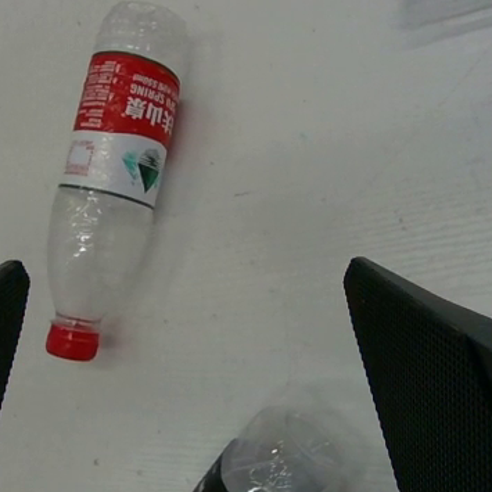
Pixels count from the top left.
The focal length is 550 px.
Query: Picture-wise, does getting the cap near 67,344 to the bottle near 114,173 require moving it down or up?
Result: up
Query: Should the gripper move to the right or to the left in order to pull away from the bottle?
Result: right
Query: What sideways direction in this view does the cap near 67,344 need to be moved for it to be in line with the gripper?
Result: right
